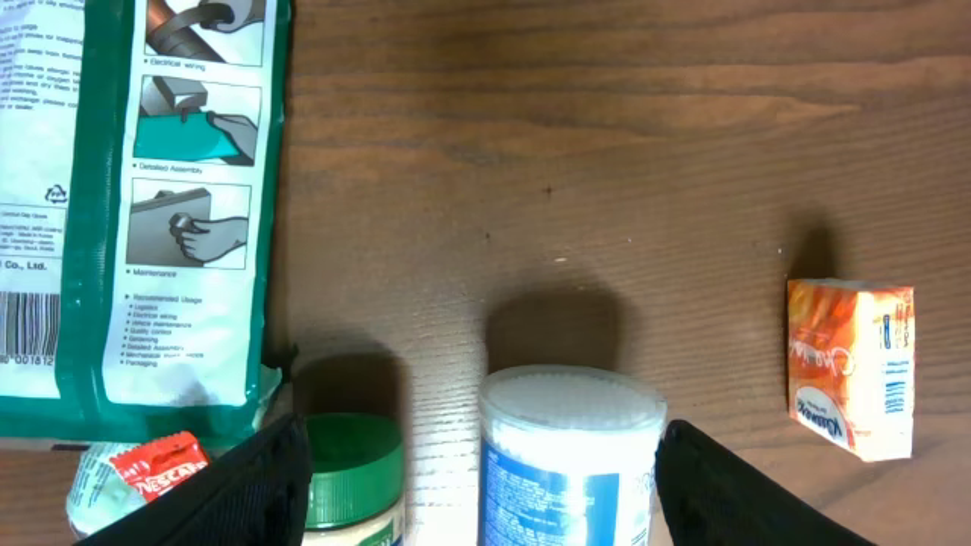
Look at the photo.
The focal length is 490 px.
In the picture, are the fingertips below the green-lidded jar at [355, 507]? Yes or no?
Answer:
No.
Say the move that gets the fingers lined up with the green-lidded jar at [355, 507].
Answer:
5.2cm to the left, then 9.8cm down.
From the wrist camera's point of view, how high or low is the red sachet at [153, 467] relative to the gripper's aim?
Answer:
9.2cm down.
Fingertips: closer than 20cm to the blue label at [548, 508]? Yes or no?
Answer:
Yes.
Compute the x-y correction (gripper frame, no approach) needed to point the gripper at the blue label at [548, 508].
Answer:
2.3cm to the right, then 8.6cm down.
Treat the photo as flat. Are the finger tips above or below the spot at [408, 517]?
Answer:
Above.
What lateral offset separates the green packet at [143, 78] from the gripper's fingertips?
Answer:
15.4cm to the left.
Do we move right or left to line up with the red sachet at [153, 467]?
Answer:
Left.
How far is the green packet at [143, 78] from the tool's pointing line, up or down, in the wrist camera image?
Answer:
5.5cm up.
